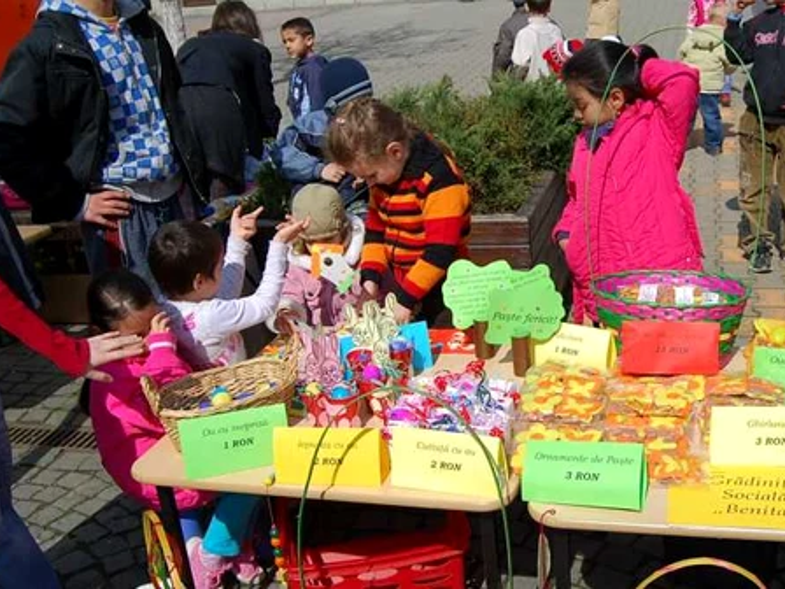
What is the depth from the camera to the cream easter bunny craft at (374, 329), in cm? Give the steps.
Opposite edges: (374, 300), (374, 362)
Physical size across the view ≈ 18.9 cm
Size in pixels = 362 - 300 = 62 px
Focal length ≈ 910 px
Depth = focal length * physical size / size in pixels = 910 * 18.9 / 62 = 277.4 cm
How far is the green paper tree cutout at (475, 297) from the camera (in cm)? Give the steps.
Opposite edges: (443, 283), (508, 283)
Physical size across the view ≈ 20.3 cm
Size in pixels = 508 - 443 = 65 px
Depth = focal length * physical size / size in pixels = 910 * 20.3 / 65 = 284.2 cm
